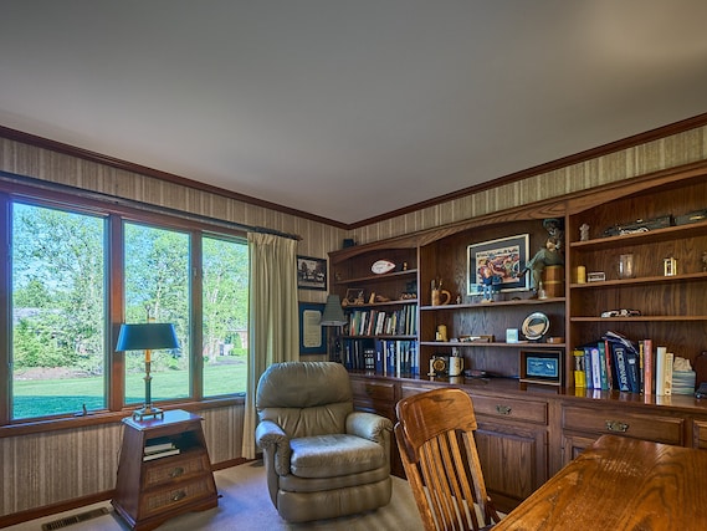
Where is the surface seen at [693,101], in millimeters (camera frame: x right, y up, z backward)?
(1882, 906, -2310)

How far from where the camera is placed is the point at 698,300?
2494 millimetres

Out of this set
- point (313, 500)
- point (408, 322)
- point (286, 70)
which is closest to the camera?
point (286, 70)

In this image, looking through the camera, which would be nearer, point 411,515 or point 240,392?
point 411,515

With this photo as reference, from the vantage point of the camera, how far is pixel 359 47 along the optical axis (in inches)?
74.0

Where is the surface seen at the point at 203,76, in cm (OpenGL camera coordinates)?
(-75, 94, -210)

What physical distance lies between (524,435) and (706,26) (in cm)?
231

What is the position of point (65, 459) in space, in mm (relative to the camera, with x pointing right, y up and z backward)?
(-1926, -1296, -2825)

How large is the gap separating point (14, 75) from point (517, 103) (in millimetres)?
2601

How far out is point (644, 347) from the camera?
2528mm

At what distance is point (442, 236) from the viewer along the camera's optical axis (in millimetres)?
3619

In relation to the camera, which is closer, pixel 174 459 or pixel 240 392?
pixel 174 459

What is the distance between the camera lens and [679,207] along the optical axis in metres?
2.61

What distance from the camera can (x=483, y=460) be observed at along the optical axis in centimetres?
287

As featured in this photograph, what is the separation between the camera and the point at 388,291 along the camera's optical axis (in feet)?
14.5

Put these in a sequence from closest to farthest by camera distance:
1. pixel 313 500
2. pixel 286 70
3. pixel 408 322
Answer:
1. pixel 286 70
2. pixel 313 500
3. pixel 408 322

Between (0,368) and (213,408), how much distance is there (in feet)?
4.95

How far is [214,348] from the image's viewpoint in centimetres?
373

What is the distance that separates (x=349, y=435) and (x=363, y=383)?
0.71m

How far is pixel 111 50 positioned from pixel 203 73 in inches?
15.5

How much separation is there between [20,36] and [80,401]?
2.31 metres

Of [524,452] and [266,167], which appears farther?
[266,167]

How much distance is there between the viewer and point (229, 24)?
1.74 metres
